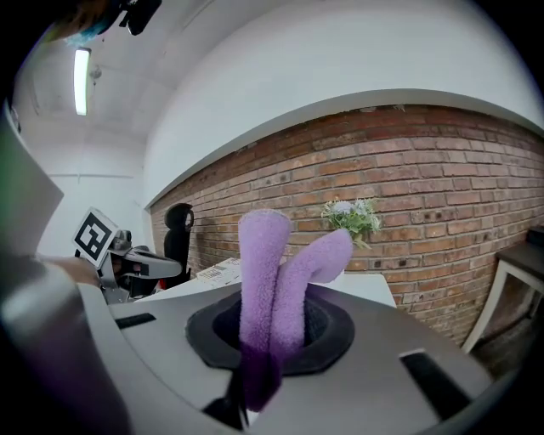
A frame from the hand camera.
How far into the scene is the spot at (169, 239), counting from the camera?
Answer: 0.560 metres
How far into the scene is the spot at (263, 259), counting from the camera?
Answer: 0.074 metres
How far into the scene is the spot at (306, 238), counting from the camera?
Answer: 0.569 metres
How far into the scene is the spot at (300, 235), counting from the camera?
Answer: 0.582 metres
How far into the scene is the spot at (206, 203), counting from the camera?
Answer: 0.935 metres
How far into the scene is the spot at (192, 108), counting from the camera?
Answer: 0.803 metres
